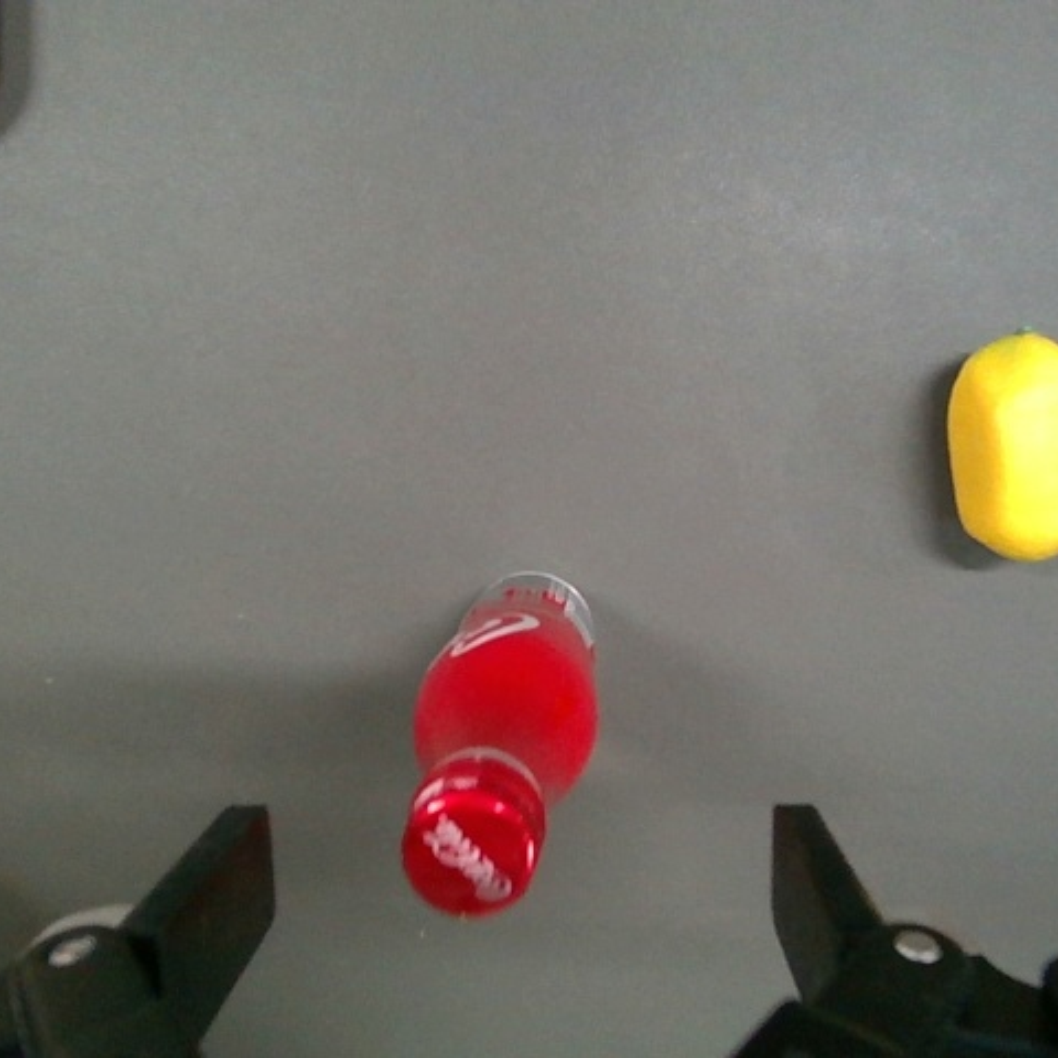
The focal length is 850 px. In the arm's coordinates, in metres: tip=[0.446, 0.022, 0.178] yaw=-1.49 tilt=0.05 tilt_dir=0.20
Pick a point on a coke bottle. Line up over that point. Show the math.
Coke bottle: at (508, 715)
Where the gripper would land: (516, 800)
Offset right in the picture: about -0.005 m
Offset up in the picture: about 0.005 m
Picture right, in the arm's axes = (cos(yaw), sin(yaw)) = (cos(-1.49), sin(-1.49)) = (0.081, -0.997)
Picture up, in the arm's axes = (-sin(yaw), cos(yaw)) = (0.997, 0.081)
Move = offset right * picture right + offset up * picture up = -0.005 * (0.081, -0.997) + 0.005 * (0.997, 0.081) = (0.005, 0.005) m
New position = tip + move = (0.446, 0.022) + (0.005, 0.005) = (0.451, 0.027) m
Length of the move = sqrt(0.005^2 + 0.005^2) = 0.007 m
Already lined up (within 0.02 m)? 0.007 < 0.02, so yes
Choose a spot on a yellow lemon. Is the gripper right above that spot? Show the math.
Yellow lemon: at (1028, 428)
Where the gripper would land: (516, 800)
Offset right in the picture: about 0.170 m
Offset up in the picture: about 0.075 m
Picture right, in the arm's axes = (cos(yaw), sin(yaw)) = (cos(-1.49), sin(-1.49)) = (0.081, -0.997)
Picture up, in the arm's axes = (-sin(yaw), cos(yaw)) = (0.997, 0.081)
Move = offset right * picture right + offset up * picture up = 0.170 * (0.081, -0.997) + 0.075 * (0.997, 0.081) = (0.089, -0.163) m
New position = tip + move = (0.446, 0.022) + (0.089, -0.163) = (0.535, -0.141) m
Length of the move = sqrt(0.089^2 + (-0.163)^2) = 0.186 m
Lined up (within 0.02 m)? 0.186 >= 0.02, so no
